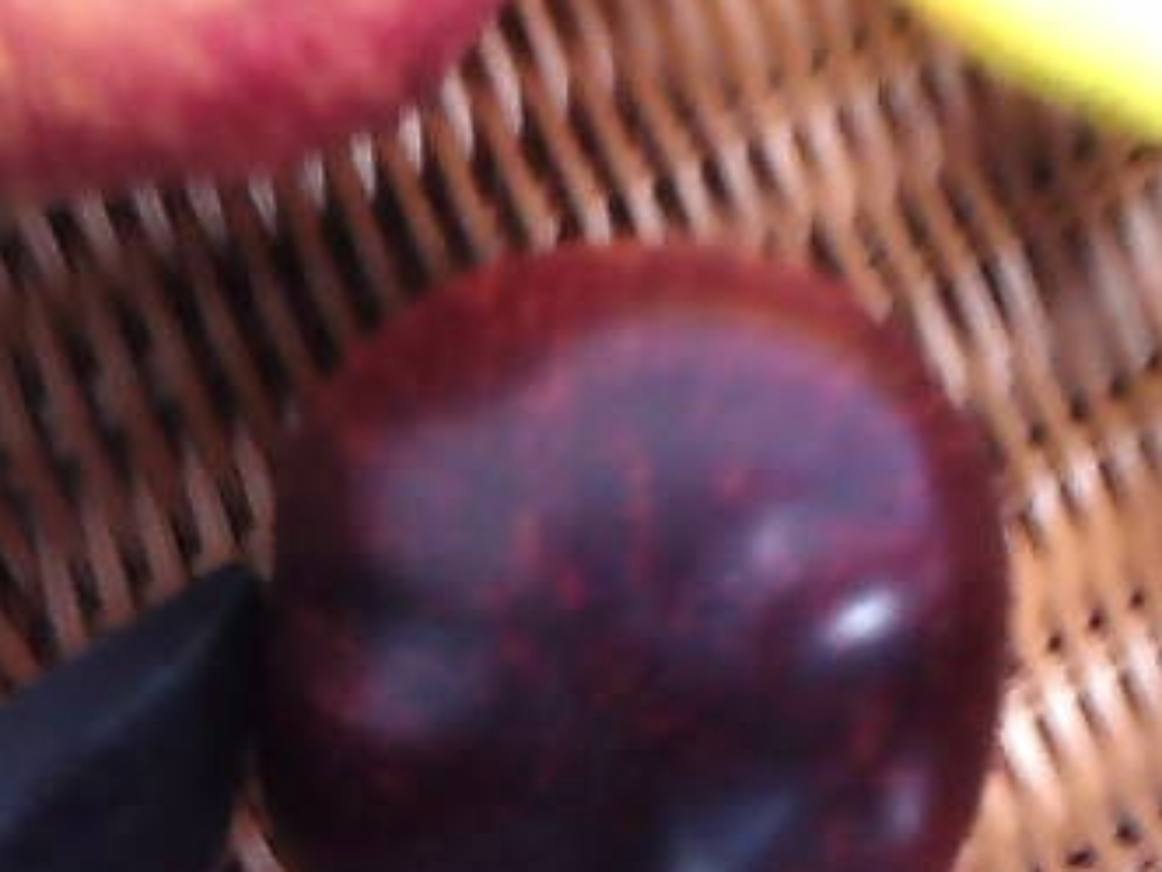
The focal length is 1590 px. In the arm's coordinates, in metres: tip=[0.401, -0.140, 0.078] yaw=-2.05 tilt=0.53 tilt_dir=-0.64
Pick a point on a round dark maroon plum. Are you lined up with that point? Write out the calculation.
Round dark maroon plum: pixel (635, 628)
Where the gripper would land: (763, 601)
Gap right in the image ≈ -0.011 m
Gap up in the image ≈ 0.000 m
Image right, in the arm's axes = (cos(yaw), sin(yaw)) = (cos(-2.05), sin(-2.05)) = (-0.461, -0.887)
Image up, in the arm's axes = (-sin(yaw), cos(yaw)) = (0.887, -0.461)
Move = gap right × image right + gap up × image up = -0.011 × (-0.461, -0.887) + 0.000 × (0.887, -0.461) = (0.005, 0.010) m
Target = tip + move = (0.401, -0.140) + (0.005, 0.010) = (0.406, -0.130) m
Length of the move = √(0.005² + 0.010²) = 0.011 m
Lined up (within 0.02 m)? 0.011 < 0.02, so yes
